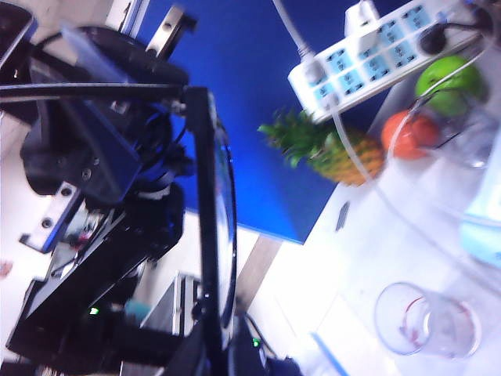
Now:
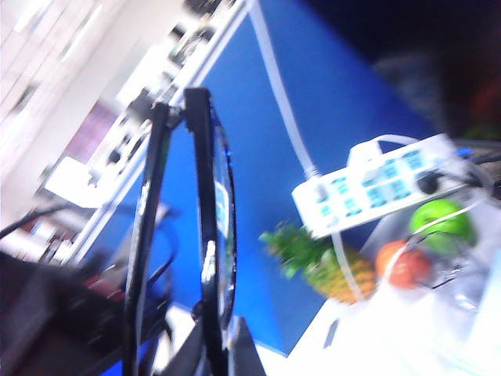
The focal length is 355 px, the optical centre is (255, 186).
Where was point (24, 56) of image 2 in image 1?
out of view
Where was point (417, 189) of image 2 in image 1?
[421, 50]
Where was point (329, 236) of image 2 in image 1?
[331, 118]
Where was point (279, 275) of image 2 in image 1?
[283, 165]
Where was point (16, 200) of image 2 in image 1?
hidden
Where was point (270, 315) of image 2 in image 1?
[281, 207]
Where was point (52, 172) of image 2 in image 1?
hidden
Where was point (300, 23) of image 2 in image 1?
out of view
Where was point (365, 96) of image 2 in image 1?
out of view
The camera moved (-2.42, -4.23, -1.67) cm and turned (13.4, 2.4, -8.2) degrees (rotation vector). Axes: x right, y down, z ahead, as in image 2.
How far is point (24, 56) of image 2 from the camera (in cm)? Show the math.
In image 1: out of view, so can't triangulate
Depth ≈ 402.5 cm
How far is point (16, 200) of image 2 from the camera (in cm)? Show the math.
In image 1: hidden, so can't triangulate
Depth ≈ 471.9 cm
